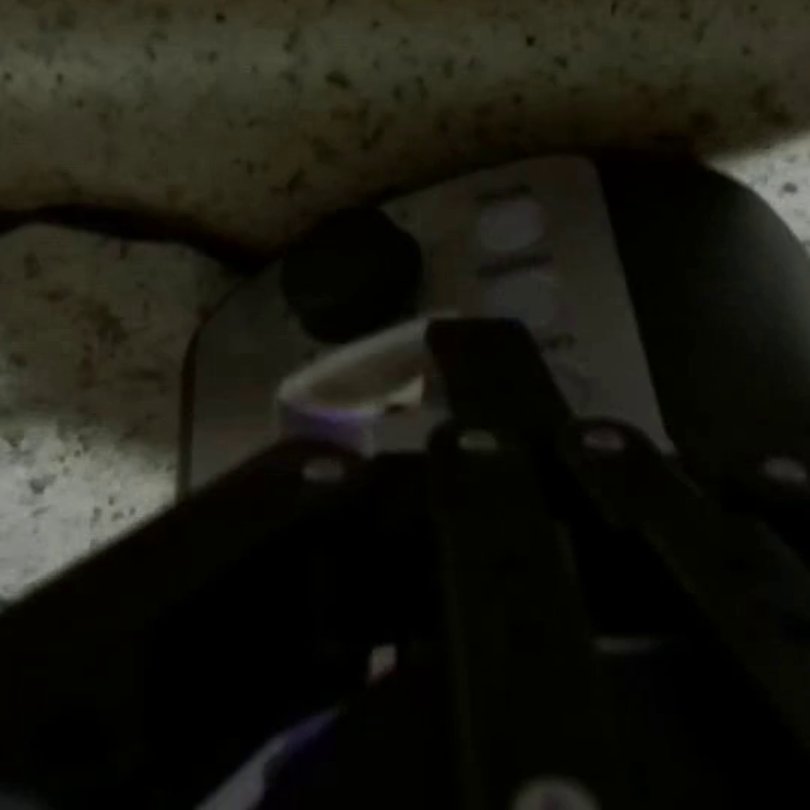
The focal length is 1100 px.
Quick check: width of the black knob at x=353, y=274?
3 centimeters
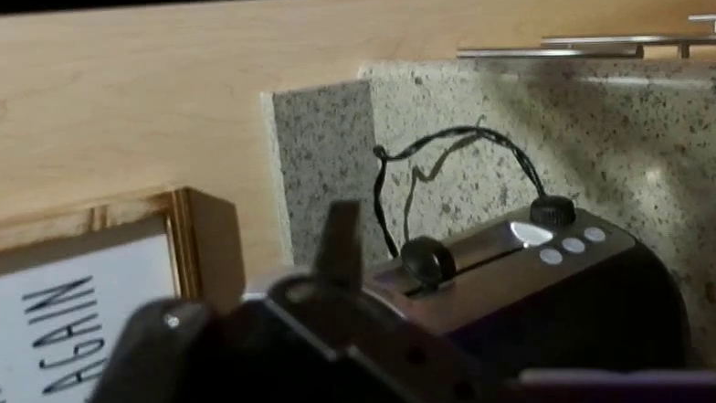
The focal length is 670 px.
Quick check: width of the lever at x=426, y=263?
3 centimeters
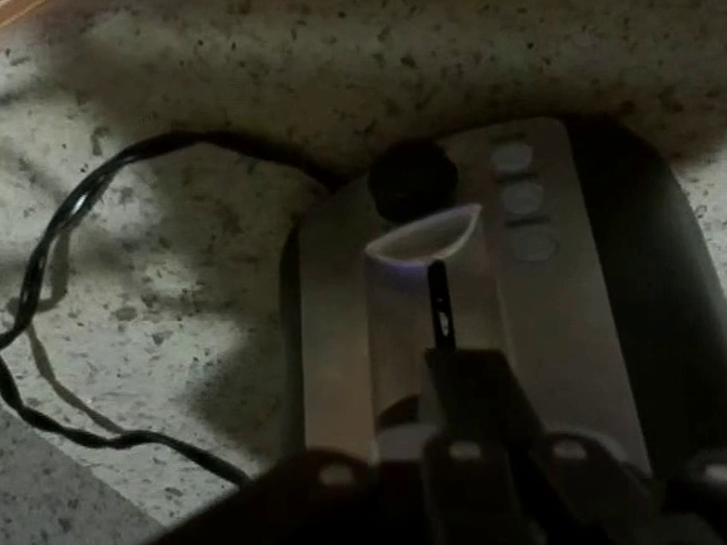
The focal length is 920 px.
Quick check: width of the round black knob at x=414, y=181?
3 centimeters
